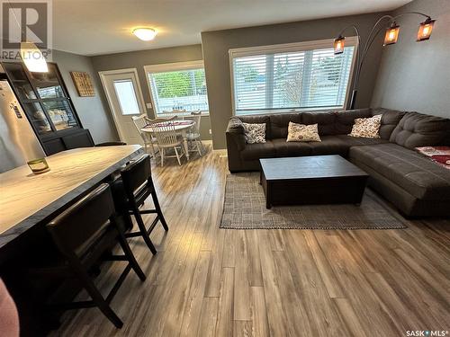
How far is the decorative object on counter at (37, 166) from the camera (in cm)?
147.0
